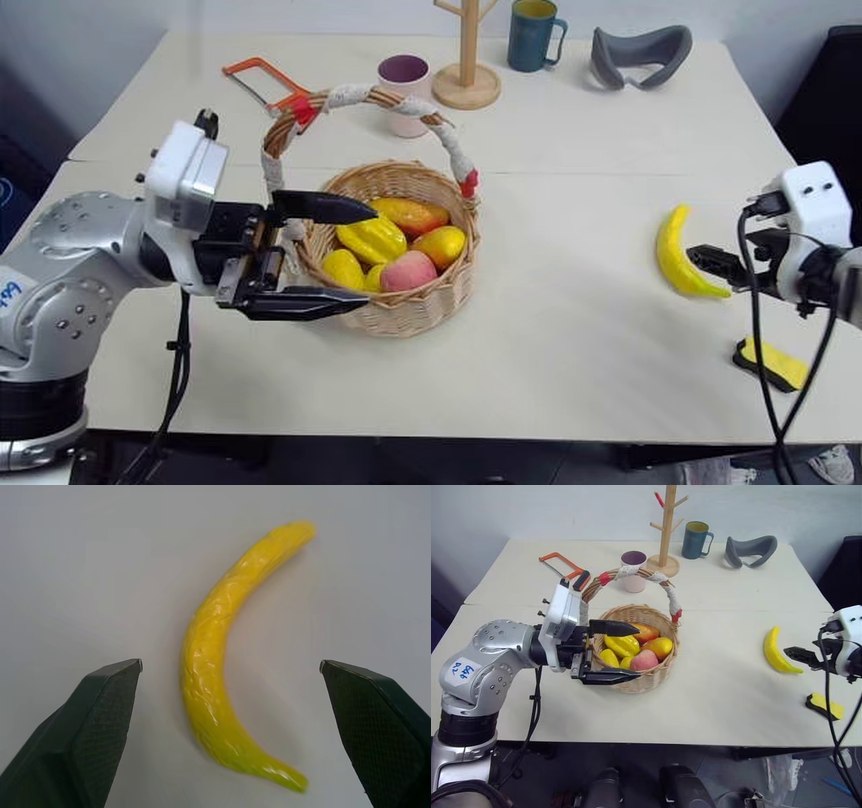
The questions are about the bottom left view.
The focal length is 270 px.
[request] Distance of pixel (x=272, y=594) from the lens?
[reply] Seen from the camera, pixel (x=272, y=594) lies at a depth of 6.2 inches.
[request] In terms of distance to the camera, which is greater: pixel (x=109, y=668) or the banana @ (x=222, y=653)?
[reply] Of pixel (x=109, y=668) and the banana @ (x=222, y=653), the camera is farther from the banana @ (x=222, y=653).
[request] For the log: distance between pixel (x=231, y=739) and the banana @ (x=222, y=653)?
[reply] A string stretched from pixel (x=231, y=739) to the banana @ (x=222, y=653) would measure 1.5 inches.
